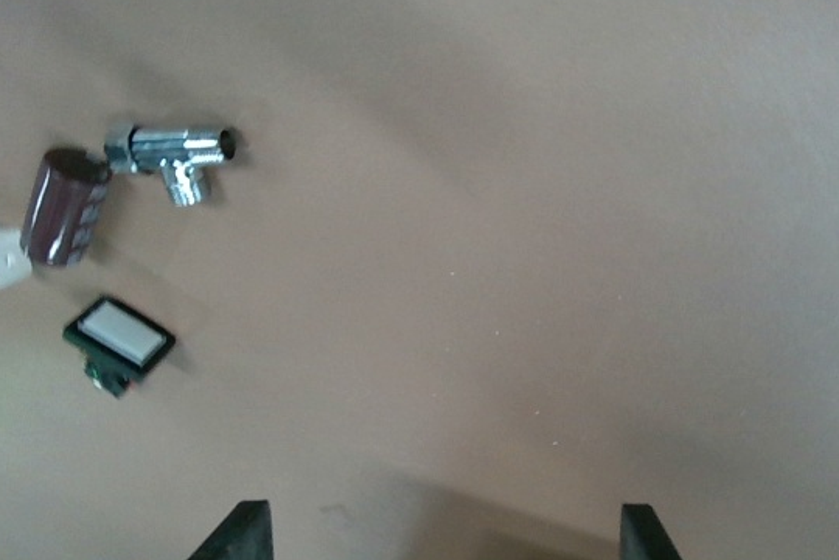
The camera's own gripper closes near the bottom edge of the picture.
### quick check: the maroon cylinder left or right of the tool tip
Left.

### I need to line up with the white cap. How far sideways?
7.8 inches to the left.

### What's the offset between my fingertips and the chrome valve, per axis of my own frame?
5.4 inches to the left, 4.9 inches up, 5.2 inches forward.

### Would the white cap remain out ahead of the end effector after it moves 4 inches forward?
Yes.

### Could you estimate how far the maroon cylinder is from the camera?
About 11.8 inches.

